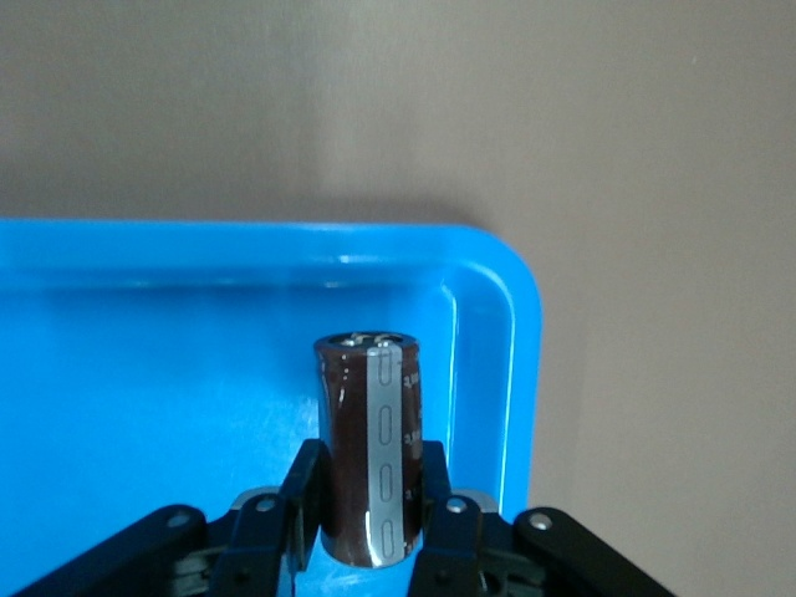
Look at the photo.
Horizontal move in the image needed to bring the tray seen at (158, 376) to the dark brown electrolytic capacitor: right.
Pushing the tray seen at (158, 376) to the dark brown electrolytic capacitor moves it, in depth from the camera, closer
